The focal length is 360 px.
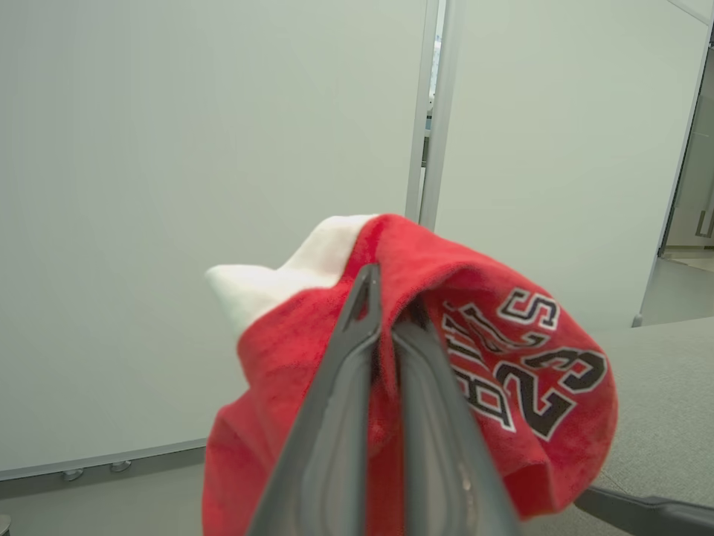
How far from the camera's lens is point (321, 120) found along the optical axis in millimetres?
742

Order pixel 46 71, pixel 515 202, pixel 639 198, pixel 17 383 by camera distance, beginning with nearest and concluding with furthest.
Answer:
pixel 46 71
pixel 17 383
pixel 515 202
pixel 639 198

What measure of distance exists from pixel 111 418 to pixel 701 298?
360.1 centimetres

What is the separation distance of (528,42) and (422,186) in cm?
42.5

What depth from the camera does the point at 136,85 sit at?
0.62m

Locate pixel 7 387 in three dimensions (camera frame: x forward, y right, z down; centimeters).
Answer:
(65.9, -64.7, 22.0)

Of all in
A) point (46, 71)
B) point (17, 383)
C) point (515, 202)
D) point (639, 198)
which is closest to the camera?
point (46, 71)

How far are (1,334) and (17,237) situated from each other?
0.595ft

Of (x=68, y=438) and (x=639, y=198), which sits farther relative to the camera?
(x=639, y=198)

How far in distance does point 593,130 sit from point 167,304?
116.0 centimetres

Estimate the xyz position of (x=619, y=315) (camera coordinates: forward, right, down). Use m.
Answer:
(1.249, 0.950, 0.170)

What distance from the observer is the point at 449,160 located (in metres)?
0.86

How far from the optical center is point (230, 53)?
65.6 centimetres

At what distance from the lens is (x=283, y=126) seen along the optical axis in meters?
0.72

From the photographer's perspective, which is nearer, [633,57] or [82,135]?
[82,135]

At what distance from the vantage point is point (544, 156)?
95.4cm

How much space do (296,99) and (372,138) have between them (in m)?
0.17

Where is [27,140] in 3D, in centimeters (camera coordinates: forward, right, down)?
(58.7, -52.7, -20.4)

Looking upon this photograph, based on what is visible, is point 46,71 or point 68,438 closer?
point 46,71

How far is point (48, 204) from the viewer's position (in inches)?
24.41

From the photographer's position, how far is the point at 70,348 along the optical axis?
682 millimetres

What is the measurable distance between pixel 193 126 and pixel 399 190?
1.426ft

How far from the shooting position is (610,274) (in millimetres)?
1176
